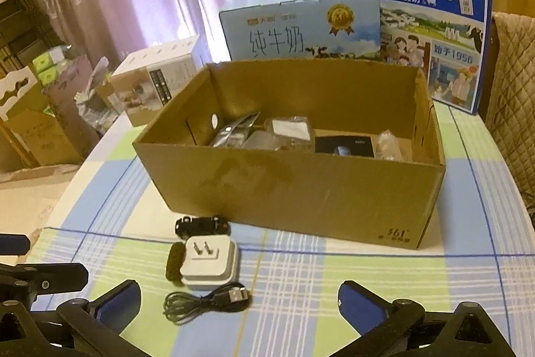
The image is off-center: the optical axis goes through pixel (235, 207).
What translation vector, in m, points from the camera to the white plug adapter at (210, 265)? Axes: x right, y down, z forward. -0.032, 0.060, 0.325
Express the location of the black toy car relative to the camera as a 3D vector in m, with the axes being x right, y down, z forward. -0.065, 0.021, 0.372
